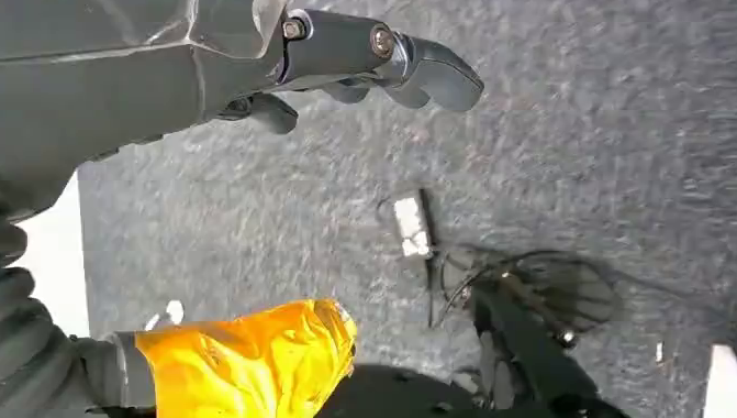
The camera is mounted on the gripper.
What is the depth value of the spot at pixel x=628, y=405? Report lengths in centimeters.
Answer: Roughly 62.4 cm from the viewpoint.
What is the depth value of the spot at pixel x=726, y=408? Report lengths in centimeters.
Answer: Roughly 52.4 cm from the viewpoint.
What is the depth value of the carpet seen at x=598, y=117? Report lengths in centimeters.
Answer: Roughly 60.1 cm from the viewpoint.
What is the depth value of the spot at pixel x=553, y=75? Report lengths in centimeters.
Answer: Roughly 62.1 cm from the viewpoint.
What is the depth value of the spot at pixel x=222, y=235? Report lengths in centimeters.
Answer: Roughly 93.2 cm from the viewpoint.
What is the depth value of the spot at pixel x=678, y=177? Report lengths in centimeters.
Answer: Roughly 56.9 cm from the viewpoint.
